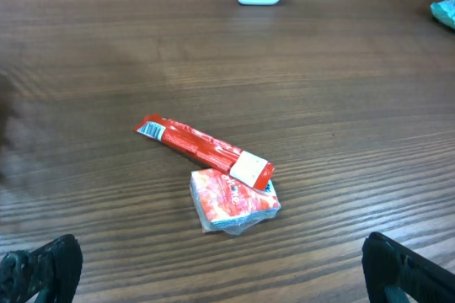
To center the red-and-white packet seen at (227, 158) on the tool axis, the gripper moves 0.4 centimetres to the right and 4.5 centimetres down.
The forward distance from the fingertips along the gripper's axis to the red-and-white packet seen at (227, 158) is 15.6 centimetres.
